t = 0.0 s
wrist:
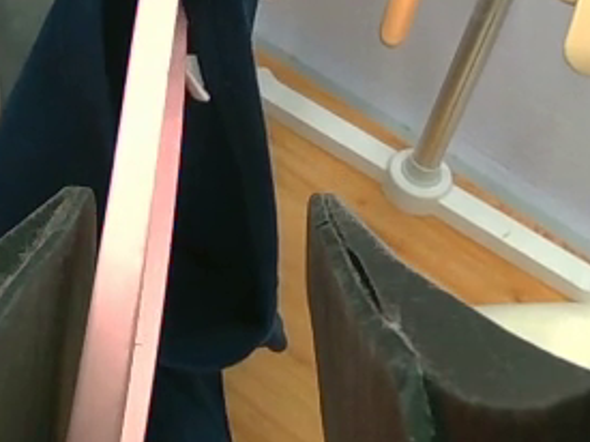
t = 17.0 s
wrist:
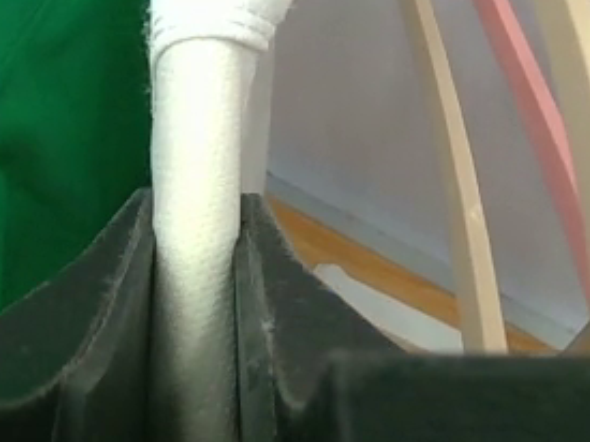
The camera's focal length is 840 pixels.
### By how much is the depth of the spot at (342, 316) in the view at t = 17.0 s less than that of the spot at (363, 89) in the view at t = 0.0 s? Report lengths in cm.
75.1 cm

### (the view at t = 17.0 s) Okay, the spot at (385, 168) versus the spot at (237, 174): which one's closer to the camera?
The spot at (237, 174)

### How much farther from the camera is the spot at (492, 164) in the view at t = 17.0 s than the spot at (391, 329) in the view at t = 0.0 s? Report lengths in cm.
53.9 cm

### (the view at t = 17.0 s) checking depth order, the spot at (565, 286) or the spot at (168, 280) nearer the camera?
The spot at (168, 280)

